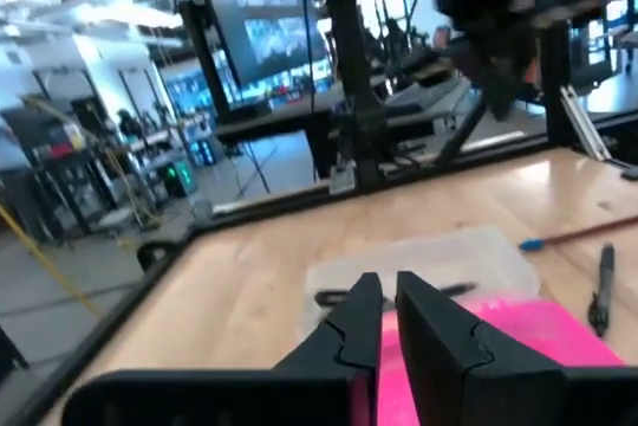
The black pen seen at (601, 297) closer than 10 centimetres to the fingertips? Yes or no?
No
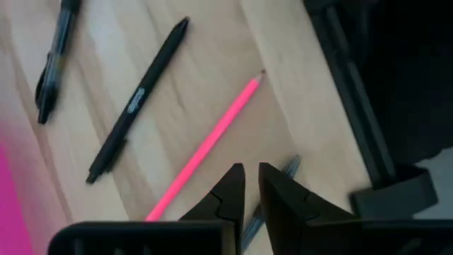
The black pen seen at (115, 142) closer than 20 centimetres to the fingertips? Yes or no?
Yes
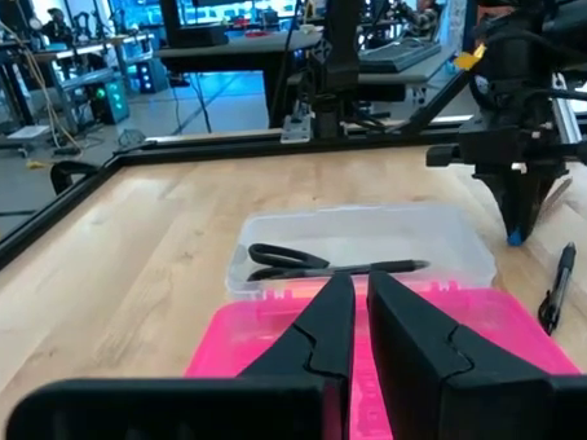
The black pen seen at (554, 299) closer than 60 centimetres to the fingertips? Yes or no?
Yes
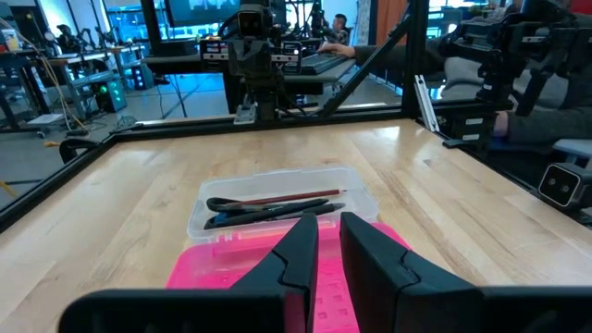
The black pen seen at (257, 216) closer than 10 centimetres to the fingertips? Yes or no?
No
